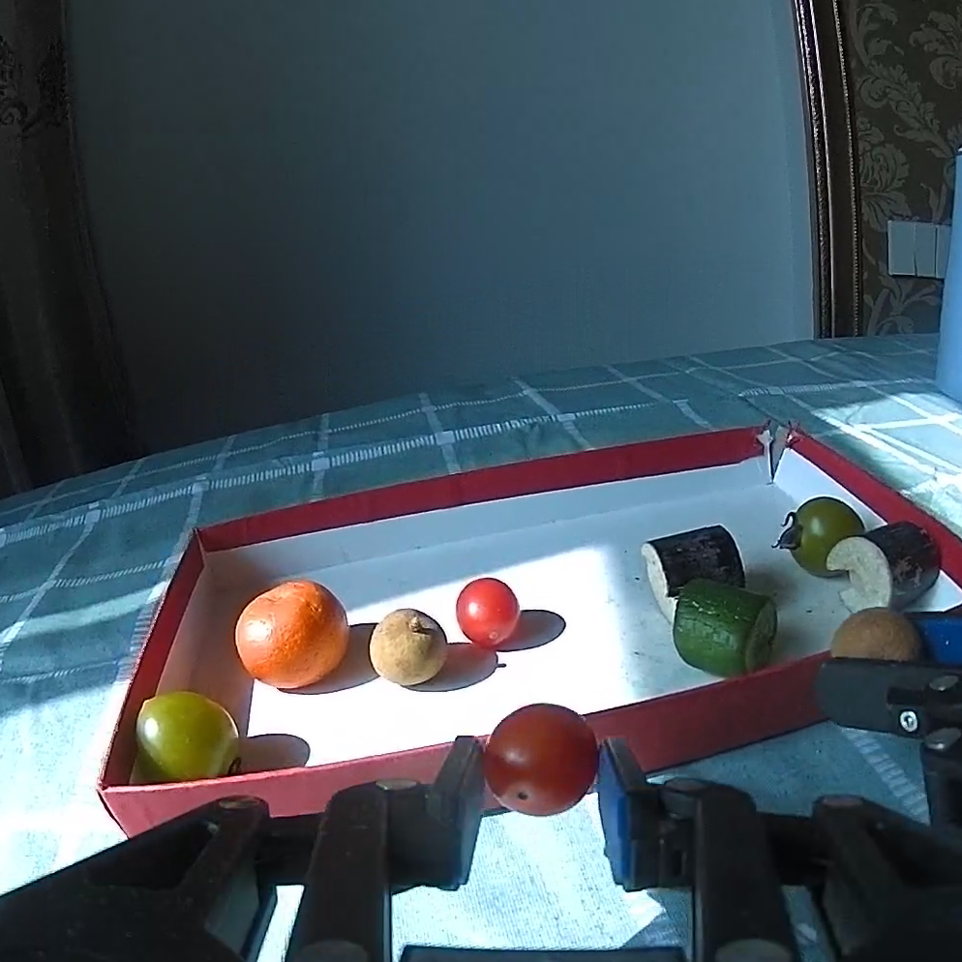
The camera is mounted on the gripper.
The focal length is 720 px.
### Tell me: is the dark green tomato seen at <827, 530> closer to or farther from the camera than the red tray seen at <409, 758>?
farther

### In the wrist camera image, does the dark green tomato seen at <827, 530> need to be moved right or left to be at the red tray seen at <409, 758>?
left

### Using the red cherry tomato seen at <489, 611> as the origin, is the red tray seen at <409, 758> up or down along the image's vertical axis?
down

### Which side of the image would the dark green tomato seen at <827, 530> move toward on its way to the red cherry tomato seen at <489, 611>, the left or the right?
left

